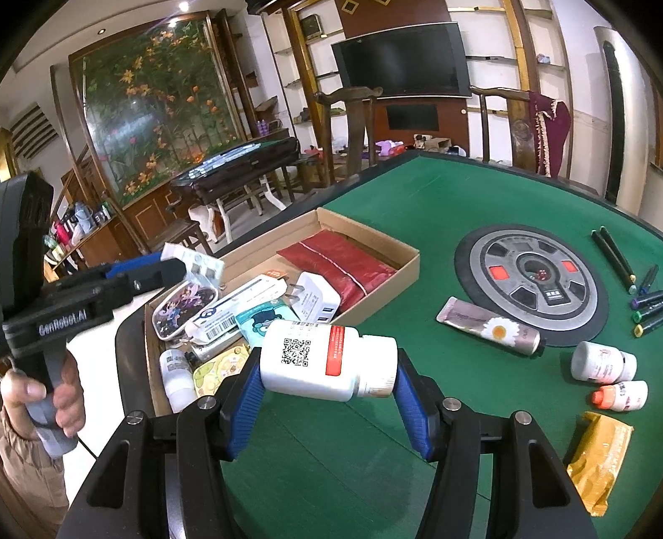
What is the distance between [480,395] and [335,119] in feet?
9.995

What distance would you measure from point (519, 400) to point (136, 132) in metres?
3.330

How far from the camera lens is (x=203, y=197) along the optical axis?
144.4 cm

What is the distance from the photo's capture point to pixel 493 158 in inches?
68.96

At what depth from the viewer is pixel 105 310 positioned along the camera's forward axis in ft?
0.308

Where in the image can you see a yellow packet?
[599, 462]

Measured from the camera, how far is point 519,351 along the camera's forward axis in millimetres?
173

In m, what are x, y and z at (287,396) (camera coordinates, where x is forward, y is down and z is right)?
(0.202, 0.110, -0.038)

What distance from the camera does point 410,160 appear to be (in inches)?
26.57

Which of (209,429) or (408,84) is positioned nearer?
(209,429)

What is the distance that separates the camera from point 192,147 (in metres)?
2.504

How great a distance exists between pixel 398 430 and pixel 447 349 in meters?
0.086

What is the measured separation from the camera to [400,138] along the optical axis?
2252mm

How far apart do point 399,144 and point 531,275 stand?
2.348 meters

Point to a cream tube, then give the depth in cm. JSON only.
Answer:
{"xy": [490, 327], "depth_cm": 19.6}

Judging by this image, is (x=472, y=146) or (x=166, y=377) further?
(x=472, y=146)

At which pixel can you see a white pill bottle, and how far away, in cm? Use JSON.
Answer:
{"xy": [297, 352], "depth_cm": 9.7}

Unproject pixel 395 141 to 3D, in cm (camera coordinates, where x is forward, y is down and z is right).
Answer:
(231.1, -129.9, 64.4)

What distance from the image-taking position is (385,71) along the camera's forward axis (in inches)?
69.67

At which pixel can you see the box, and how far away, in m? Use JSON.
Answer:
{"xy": [372, 235], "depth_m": 0.314}

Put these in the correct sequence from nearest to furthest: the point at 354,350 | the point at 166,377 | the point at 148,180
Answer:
the point at 354,350, the point at 166,377, the point at 148,180
